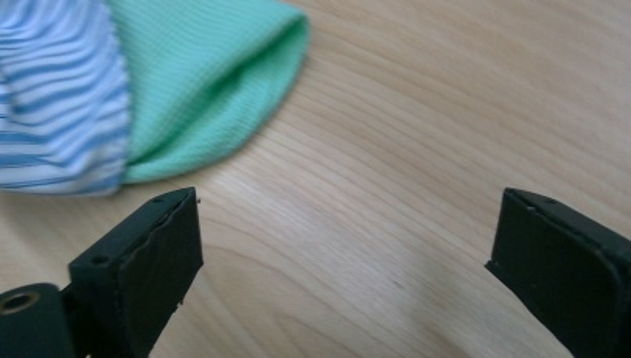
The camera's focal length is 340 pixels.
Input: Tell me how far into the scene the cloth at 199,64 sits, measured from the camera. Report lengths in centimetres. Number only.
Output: 14.0
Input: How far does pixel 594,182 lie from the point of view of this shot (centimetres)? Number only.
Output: 13.5
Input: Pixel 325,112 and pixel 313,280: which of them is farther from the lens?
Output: pixel 325,112
